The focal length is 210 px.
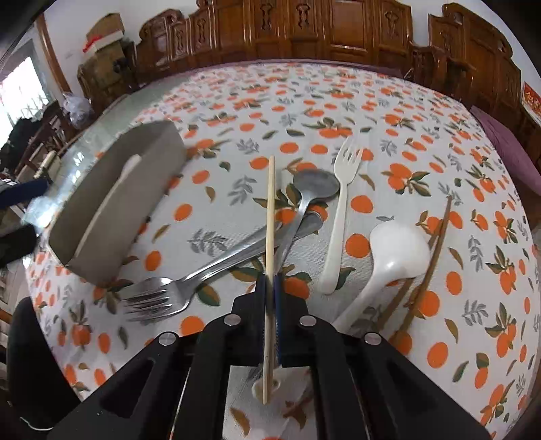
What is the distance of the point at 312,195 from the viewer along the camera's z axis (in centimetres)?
17.7

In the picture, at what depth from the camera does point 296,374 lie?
110 mm

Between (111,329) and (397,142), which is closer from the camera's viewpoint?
(111,329)

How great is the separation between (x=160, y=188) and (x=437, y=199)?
30.3cm

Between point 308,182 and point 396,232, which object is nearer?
point 396,232

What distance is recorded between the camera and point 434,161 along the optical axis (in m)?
0.192

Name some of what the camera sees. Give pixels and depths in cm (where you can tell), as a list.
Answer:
- pale chopstick (269,210)
- table (423,142): 21.3 cm

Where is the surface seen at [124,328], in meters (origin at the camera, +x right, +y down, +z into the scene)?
(-0.130, 0.089, 0.138)

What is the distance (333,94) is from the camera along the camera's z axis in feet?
0.999

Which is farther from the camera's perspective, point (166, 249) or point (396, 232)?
point (166, 249)

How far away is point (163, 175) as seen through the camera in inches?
8.32

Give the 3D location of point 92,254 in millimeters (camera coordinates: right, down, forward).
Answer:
(-159, 24, 136)

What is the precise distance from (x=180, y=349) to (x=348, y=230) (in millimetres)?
145

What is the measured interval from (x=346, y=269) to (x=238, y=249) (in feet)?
0.282

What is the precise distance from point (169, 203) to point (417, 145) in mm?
317

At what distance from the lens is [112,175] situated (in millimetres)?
239

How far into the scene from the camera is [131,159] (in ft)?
0.765

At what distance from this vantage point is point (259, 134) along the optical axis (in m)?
0.251
